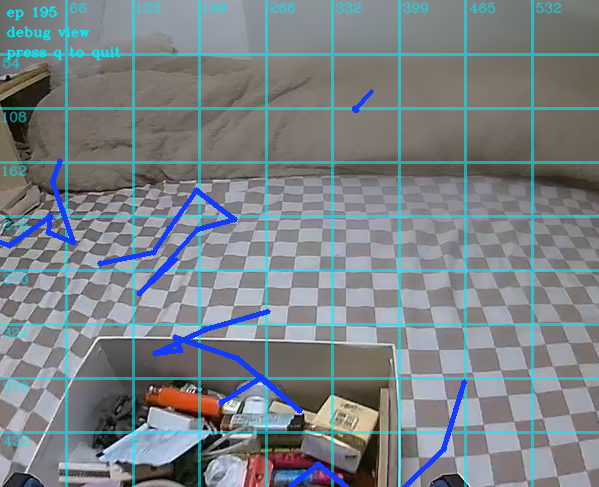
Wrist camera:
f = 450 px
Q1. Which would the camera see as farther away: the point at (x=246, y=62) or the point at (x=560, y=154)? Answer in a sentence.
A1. When the point at (x=246, y=62) and the point at (x=560, y=154) are compared by camera distance, the farther is the point at (x=246, y=62).

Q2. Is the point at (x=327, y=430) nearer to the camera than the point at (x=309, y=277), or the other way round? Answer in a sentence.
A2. Of the point at (x=309, y=277) and the point at (x=327, y=430), nearest the camera position is the point at (x=327, y=430).

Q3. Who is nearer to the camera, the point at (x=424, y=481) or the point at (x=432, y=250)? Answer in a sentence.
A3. Between the point at (x=432, y=250) and the point at (x=424, y=481), the nearer to the camera turns out to be the point at (x=424, y=481).

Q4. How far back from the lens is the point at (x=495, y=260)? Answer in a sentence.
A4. Looking through the camera, the point at (x=495, y=260) is about 684 millimeters away.

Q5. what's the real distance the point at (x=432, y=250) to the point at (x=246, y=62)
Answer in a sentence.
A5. The segment joining the point at (x=432, y=250) and the point at (x=246, y=62) has a length of 690 millimeters.

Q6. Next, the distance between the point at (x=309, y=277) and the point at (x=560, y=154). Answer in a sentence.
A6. The estimated distance from the point at (x=560, y=154) to the point at (x=309, y=277) is 626 millimeters.

